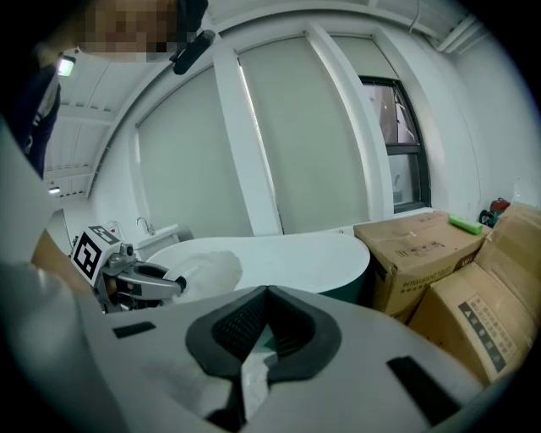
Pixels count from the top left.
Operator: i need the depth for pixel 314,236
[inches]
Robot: 31.7 inches.
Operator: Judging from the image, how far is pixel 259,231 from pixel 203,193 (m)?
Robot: 0.664 meters.
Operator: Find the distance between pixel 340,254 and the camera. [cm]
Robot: 65.9 centimeters.
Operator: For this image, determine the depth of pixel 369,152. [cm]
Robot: 71.9 centimeters.
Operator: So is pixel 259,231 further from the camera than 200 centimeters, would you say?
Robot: No.
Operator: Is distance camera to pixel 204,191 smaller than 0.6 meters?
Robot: No.
